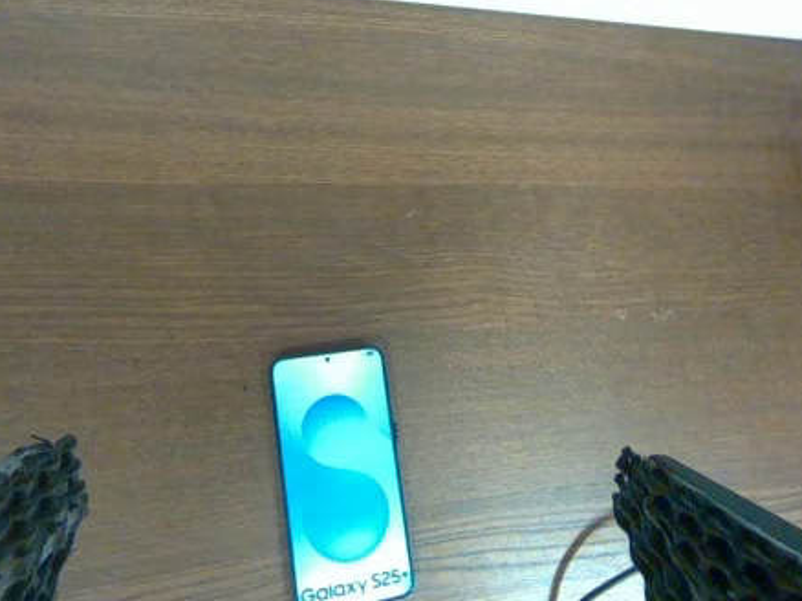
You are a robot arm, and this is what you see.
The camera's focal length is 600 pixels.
Q1. From the jaws, how far left or right is the phone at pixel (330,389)? Answer in a sentence.
A1. The side offset from the fingertips to the phone works out to 2.0 centimeters to the left.

Q2. How much does the wrist need to advance for the fingertips to be even with the phone? Answer in a sentence.
A2. Measured along the approach axis, the fingertips are short of the phone by 24.0 centimeters.

